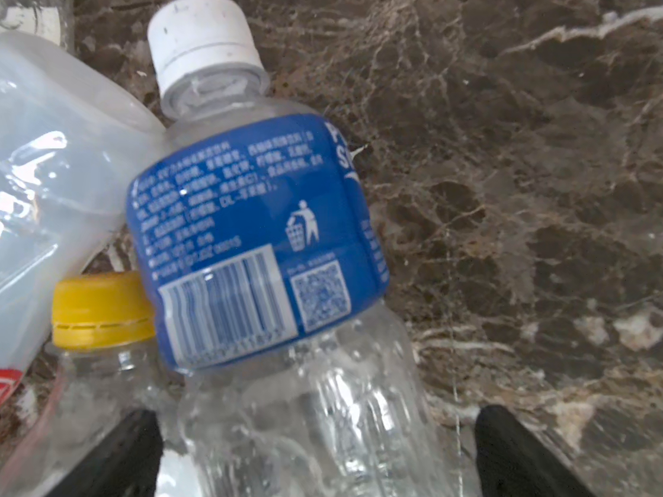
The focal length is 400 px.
What is the lateral distance, with direction, from the gripper tips to the bottle seen at column 308, row 431, in cm?

0.2 cm left

Gripper needs to go left or right to reach the yellow cap seen at column 102, row 307?

left

The yellow cap seen at column 102, row 307: still ahead of the fingertips after they advance 1 cm in the direction they face? (Y/N)

Y

According to the camera on the gripper, do we move up or down to point at the yellow cap seen at column 102, row 307?

up

